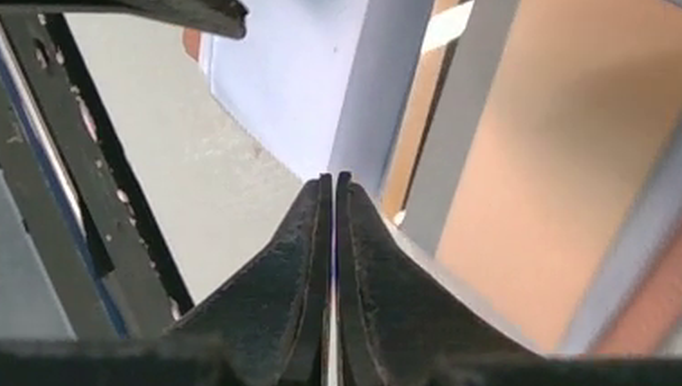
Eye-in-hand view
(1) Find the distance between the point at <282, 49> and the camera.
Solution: 7.8 inches
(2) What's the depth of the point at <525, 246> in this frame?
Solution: 6.6 inches
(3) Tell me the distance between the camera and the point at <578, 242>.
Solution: 6.2 inches
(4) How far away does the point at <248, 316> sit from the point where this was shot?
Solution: 3.4 inches
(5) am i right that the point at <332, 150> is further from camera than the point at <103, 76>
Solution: no
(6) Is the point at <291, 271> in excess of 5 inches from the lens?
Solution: no
